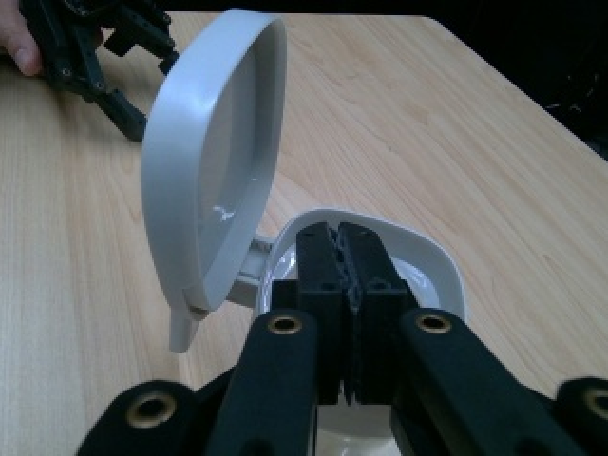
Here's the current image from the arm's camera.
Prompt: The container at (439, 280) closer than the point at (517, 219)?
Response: Yes.

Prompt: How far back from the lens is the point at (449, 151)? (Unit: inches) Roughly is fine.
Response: Roughly 16 in.

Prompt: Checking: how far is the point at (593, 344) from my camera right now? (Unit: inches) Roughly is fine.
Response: Roughly 11 in.

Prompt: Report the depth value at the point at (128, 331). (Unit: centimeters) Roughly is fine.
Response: Roughly 23 cm.

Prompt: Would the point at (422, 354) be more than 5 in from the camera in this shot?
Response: No.

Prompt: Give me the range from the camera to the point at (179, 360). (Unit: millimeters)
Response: Roughly 223 mm.

